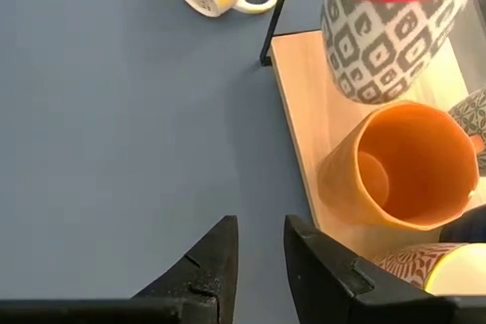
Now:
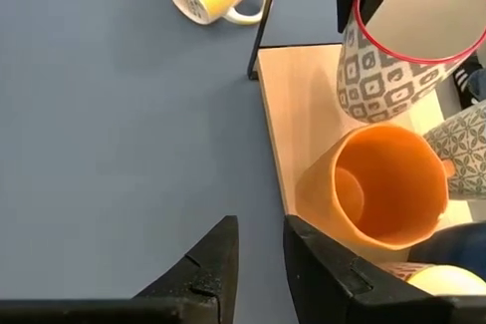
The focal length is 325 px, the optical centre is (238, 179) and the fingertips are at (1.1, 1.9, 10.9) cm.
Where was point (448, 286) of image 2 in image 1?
[482, 266]
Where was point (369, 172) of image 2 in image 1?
[393, 155]
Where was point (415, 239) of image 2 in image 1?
[446, 219]
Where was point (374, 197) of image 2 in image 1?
[400, 180]
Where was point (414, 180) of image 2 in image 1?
[441, 159]
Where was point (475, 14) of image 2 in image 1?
out of view
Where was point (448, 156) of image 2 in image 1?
[476, 131]
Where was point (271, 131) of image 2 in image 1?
[288, 118]
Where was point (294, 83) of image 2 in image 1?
[310, 68]
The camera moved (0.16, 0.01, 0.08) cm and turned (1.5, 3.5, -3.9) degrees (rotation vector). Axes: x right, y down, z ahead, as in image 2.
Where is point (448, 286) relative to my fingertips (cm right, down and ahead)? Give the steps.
Same point in image 1: (482, 266)
Lens distortion: small
With the camera's turn undone = (482, 266) rotated by (-1.5, -3.5, 3.9) degrees = (448, 287)
Shift in y = 287 − 286 = 1 px, too small to triangulate
Estimated depth ≈ 19.1 cm
Right of the camera ≈ 12.5 cm
Down from the camera ≈ 6.4 cm
Offset = (right, down, depth) − fingertips = (12.5, 6.4, 19.1) − (1.1, 1.9, 10.9) = (11.4, 4.5, 8.2) cm
Would the fingertips close on that exact spot? no
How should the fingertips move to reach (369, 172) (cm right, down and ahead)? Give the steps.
Same point in image 1: (393, 155)
Lens distortion: small
With the camera's turn undone = (393, 155) rotated by (-1.5, -3.5, 3.9) degrees = (370, 174)
Shift in y = 174 − 172 = 2 px, too small to triangulate
Estimated depth ≈ 29.2 cm
Right of the camera = (x − centre x) × depth ÷ focal length = (369 − 238) × 29.2 ÷ 325 = 11.8 cm
Down from the camera = (y − centre y) × depth ÷ focal length = (172 − 179) × 29.2 ÷ 325 = -0.6 cm
Offset = (right, down, depth) − fingertips = (11.8, -0.6, 29.2) − (1.1, 1.9, 10.9) = (10.7, -2.5, 18.3) cm
Would the fingertips close on that exact spot? no
